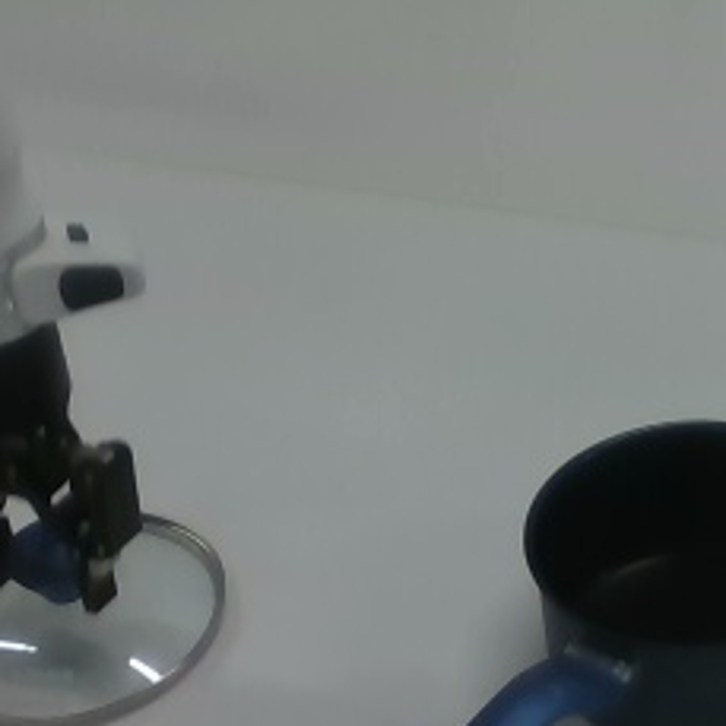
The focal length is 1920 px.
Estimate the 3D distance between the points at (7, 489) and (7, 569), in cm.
7.6
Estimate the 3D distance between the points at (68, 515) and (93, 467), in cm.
4.8
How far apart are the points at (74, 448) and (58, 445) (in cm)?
0.9
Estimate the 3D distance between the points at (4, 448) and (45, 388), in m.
0.050
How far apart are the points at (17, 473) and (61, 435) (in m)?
0.030
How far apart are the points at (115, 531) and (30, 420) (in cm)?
7.8
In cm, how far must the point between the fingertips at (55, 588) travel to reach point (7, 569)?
3.4
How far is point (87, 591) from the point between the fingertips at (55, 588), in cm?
4.0
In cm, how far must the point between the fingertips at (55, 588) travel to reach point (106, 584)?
4.9
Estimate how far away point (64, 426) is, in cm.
100.2
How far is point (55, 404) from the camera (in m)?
0.993
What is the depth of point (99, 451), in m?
0.992
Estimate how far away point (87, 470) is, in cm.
98.3
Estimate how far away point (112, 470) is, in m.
0.993
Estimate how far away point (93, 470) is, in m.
0.983
